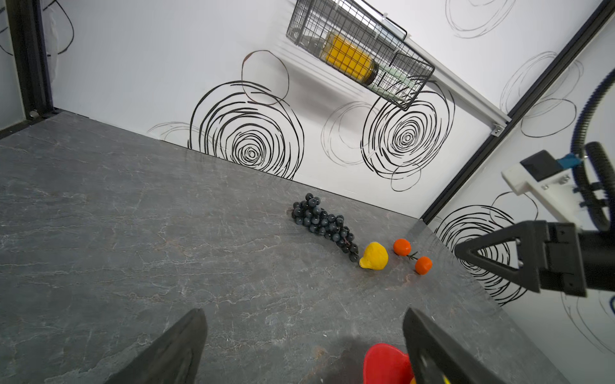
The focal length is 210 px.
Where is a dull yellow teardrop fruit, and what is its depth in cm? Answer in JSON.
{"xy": [374, 259], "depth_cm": 45.6}
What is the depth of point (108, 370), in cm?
19.4
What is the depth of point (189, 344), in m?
0.08
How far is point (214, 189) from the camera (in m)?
0.46
